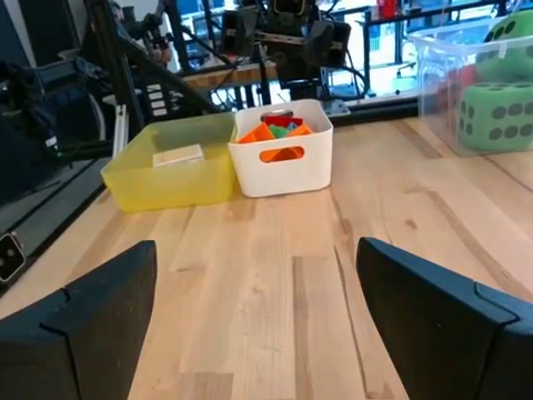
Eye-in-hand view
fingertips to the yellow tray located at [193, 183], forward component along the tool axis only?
0.373 meters.

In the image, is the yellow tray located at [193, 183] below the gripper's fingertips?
No.

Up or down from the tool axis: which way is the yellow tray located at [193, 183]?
Down.

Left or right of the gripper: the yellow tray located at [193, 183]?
Left.

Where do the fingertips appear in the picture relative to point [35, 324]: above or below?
Above.

